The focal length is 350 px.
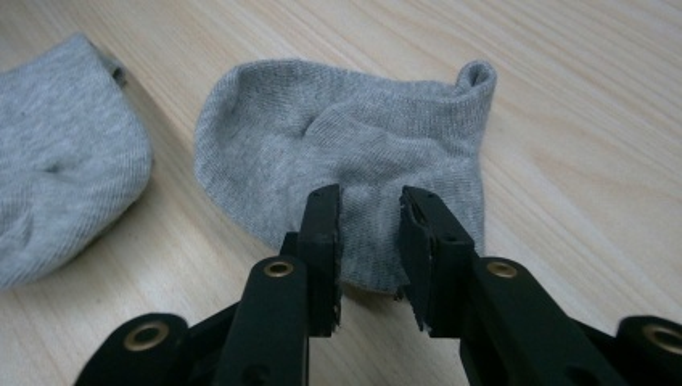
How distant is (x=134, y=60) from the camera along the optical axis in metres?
0.147

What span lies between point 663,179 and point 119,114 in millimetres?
195

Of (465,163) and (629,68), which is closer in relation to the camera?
(465,163)

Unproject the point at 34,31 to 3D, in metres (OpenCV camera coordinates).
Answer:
(-0.133, -0.070, 0.151)

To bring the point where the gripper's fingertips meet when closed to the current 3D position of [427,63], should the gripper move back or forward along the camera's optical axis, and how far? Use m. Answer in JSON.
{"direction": "forward", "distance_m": 0.039}

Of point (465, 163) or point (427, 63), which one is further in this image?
point (427, 63)

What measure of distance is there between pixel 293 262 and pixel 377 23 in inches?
5.22

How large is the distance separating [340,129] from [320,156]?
0.011 m

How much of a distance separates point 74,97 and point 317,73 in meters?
0.082

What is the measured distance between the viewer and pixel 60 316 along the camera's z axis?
105 millimetres

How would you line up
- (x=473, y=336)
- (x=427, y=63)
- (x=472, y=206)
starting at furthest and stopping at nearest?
(x=427, y=63)
(x=472, y=206)
(x=473, y=336)

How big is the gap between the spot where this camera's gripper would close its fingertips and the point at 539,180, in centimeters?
6.9

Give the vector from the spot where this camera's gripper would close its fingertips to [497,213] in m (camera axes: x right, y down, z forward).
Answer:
(0.047, 0.001, 0.011)

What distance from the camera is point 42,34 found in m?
0.151

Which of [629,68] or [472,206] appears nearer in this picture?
[472,206]

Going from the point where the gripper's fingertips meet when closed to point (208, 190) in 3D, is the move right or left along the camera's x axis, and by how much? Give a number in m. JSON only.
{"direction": "left", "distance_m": 0.044}

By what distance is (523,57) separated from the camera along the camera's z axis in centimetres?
15.5

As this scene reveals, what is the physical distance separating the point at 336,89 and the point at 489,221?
0.228 feet

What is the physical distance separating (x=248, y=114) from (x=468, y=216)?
7.1 centimetres

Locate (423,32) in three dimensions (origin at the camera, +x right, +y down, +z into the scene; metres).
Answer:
(0.038, -0.073, 0.159)

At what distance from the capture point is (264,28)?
0.157 m

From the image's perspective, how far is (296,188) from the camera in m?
0.097

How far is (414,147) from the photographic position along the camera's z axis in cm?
10.1

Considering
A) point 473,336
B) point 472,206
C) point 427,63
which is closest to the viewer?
point 473,336

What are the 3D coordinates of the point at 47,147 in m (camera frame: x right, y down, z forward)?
(-0.098, -0.015, 0.117)

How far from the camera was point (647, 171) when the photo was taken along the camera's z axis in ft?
0.436

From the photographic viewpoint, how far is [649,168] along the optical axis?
0.439ft
